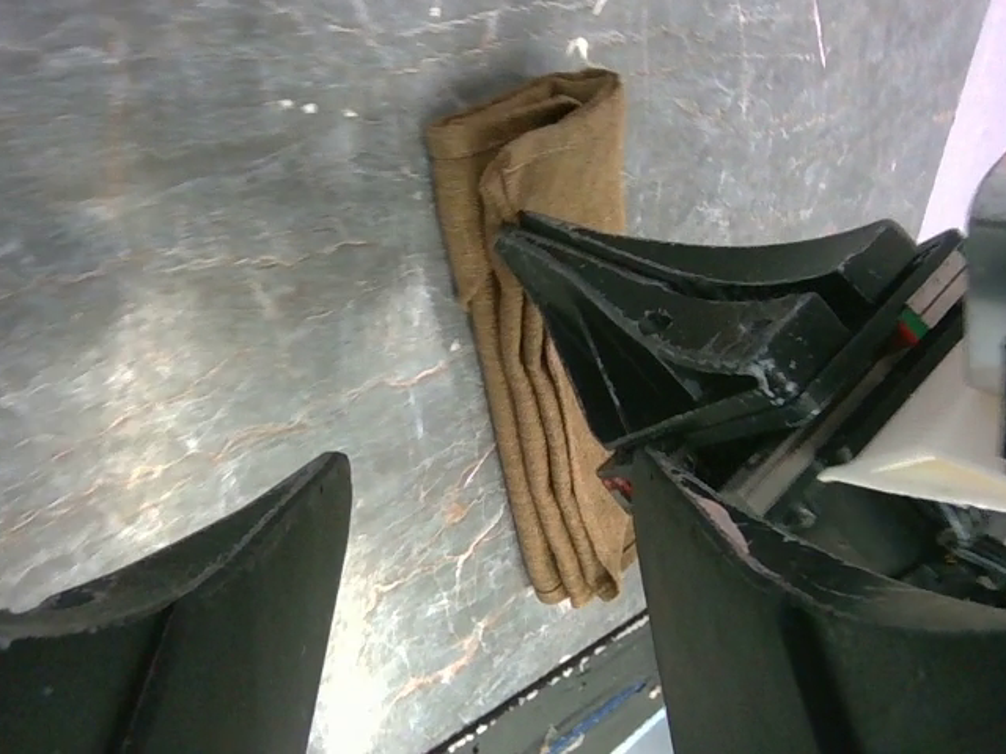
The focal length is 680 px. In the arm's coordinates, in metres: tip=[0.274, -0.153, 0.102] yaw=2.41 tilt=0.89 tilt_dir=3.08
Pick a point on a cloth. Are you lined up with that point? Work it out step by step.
Cloth: pixel (528, 150)
Where the gripper would land if it went straight down: (276, 359)
Offset right in the image ≈ 0.076 m
Offset up in the image ≈ 0.060 m
Image right, in the arm's axes = (cos(yaw), sin(yaw)) = (cos(2.41), sin(2.41)) = (-0.744, 0.668)
Image up, in the arm's axes = (-sin(yaw), cos(yaw)) = (-0.668, -0.744)
Move = offset right · image right + offset up · image up = 0.076 · (-0.744, 0.668) + 0.060 · (-0.668, -0.744) = (-0.097, 0.006) m
Goal = tip + move = (0.274, -0.153) + (-0.097, 0.006) = (0.177, -0.147) m
Distance to move = √((-0.097)² + 0.006²) = 0.097 m
Lined up (within 0.02 m)? 0.097 ≥ 0.02, so no
